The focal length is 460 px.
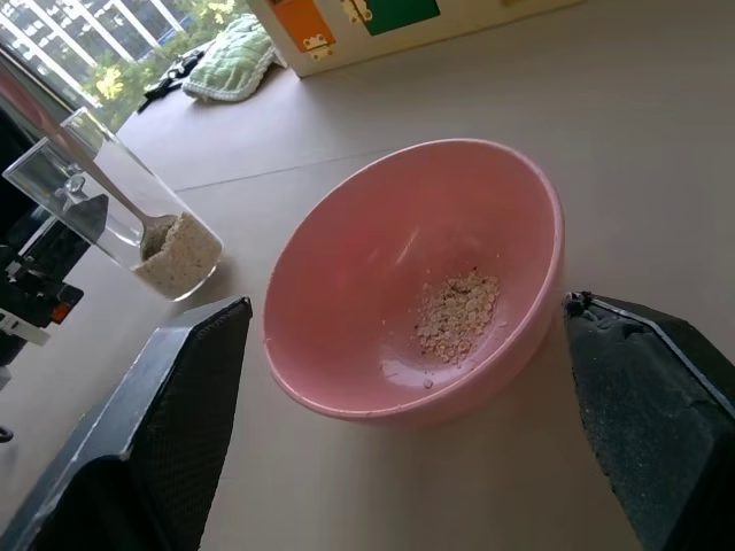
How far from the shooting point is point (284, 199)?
375 millimetres

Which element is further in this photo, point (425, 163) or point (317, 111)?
point (317, 111)

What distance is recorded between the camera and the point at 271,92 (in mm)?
516

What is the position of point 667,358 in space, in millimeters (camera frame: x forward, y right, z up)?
(66, 45, -12)

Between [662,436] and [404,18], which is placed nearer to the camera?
[662,436]

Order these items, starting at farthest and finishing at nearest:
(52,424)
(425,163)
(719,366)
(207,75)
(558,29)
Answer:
1. (207,75)
2. (52,424)
3. (558,29)
4. (425,163)
5. (719,366)

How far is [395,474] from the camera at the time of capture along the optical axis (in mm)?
199

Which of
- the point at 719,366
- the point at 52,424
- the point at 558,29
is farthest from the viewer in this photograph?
the point at 52,424

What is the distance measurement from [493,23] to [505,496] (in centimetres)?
32.3

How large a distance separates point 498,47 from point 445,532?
12.51 inches

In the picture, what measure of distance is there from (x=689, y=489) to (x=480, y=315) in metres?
0.15

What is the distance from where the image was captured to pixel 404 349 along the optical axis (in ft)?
0.73

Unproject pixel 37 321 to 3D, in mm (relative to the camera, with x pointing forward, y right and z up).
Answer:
(301, -219, -30)

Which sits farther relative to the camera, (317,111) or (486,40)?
(317,111)

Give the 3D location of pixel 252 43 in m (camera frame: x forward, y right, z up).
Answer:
(0.540, -0.135, 0.282)

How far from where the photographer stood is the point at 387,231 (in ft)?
0.79

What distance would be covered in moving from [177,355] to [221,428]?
19 millimetres

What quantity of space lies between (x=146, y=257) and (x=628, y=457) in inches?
13.09

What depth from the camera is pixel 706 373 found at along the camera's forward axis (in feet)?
0.20

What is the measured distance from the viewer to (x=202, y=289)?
1.176ft

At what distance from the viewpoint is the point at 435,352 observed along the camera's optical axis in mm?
214

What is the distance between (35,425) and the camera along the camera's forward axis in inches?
15.00

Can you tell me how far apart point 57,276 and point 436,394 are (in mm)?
303
